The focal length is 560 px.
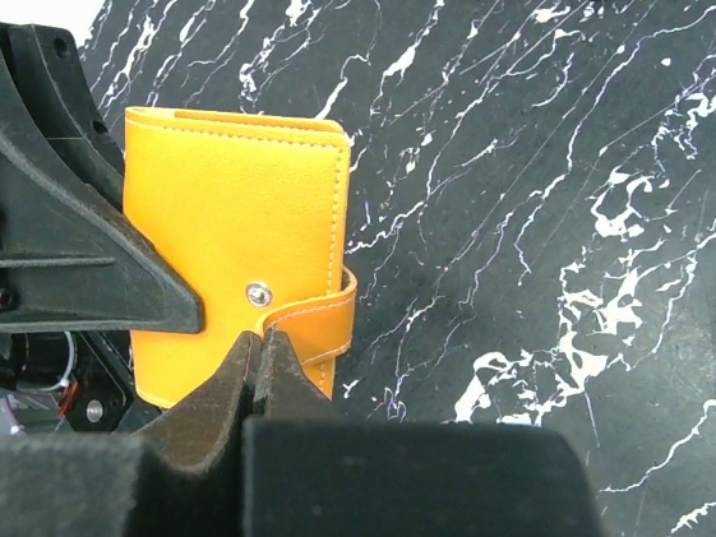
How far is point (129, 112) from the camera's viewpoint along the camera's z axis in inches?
6.39

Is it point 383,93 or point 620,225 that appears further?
point 383,93

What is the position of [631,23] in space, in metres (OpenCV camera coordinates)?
(0.167, -0.151, 0.365)

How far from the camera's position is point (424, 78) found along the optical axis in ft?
1.364

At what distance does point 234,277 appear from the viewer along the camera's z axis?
16.9 centimetres

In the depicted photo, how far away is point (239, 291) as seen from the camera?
0.559ft

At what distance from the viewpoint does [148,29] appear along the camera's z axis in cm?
55.8

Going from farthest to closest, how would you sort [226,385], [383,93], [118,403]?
[118,403] → [383,93] → [226,385]

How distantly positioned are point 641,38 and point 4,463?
41.2 cm

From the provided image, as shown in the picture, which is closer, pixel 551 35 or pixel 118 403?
pixel 551 35

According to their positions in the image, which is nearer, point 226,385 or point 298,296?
point 226,385

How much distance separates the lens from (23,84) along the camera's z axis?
0.183 meters

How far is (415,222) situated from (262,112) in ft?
0.577

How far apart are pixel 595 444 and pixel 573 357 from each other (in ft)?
0.162

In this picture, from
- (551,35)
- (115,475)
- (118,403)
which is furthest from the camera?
(118,403)

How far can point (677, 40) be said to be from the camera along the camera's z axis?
35.3 centimetres

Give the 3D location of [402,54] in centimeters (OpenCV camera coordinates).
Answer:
(3.2, -16.2, 42.7)

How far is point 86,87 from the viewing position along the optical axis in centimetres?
19.8

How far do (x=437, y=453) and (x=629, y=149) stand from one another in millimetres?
363

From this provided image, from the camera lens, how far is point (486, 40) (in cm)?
40.1

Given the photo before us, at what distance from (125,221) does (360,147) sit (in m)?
0.277

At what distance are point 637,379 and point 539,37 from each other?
0.744ft

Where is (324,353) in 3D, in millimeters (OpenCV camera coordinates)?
(-10, 25, 164)
